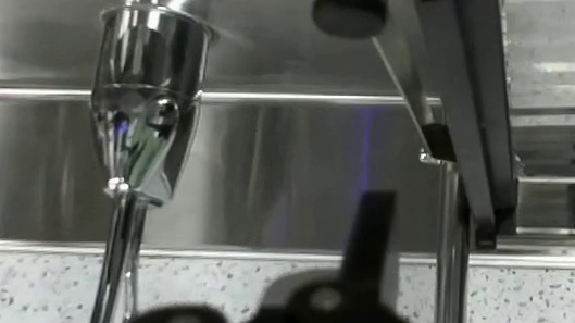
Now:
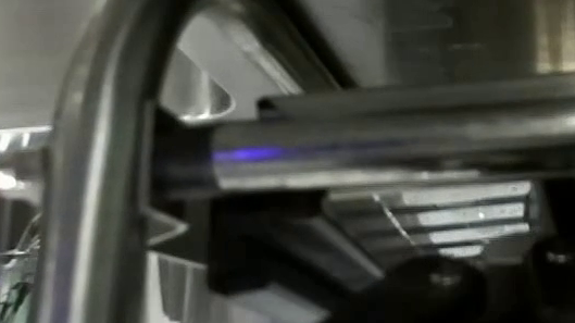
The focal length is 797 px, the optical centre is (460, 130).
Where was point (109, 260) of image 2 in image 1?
out of view
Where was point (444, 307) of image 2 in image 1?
on the gripper
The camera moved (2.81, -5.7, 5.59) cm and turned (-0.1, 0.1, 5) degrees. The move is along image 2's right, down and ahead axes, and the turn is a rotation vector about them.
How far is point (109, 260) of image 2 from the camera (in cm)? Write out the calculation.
In image 1: out of view, so can't triangulate
Depth by eye ≈ 11.4 cm
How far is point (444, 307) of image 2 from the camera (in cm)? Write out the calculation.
In image 1: it moves with the camera, so can't triangulate
Depth by eye ≈ 11.2 cm
